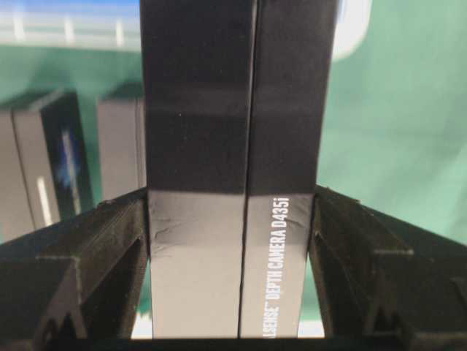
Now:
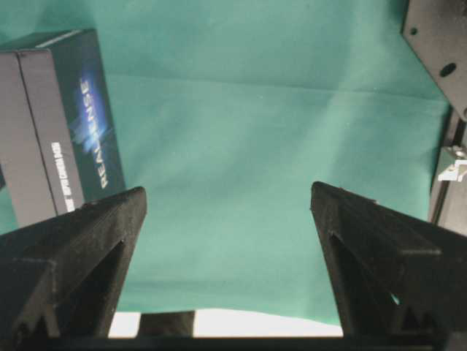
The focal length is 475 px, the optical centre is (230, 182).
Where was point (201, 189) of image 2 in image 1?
hidden
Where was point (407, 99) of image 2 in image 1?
out of view
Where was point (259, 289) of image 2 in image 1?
hidden
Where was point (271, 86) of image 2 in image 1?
[414, 135]
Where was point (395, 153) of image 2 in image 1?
out of view
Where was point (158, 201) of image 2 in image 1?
hidden
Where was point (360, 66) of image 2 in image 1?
out of view
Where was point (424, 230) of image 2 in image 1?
on the gripper
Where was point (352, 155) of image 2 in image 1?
out of view
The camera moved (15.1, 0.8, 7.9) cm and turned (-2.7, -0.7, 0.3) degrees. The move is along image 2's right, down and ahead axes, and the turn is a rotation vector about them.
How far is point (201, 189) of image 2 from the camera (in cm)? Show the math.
In image 1: hidden, so can't triangulate
Estimated depth ≈ 41.3 cm
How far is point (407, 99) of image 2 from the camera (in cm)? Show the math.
In image 1: out of view, so can't triangulate
Estimated depth ≈ 37.1 cm
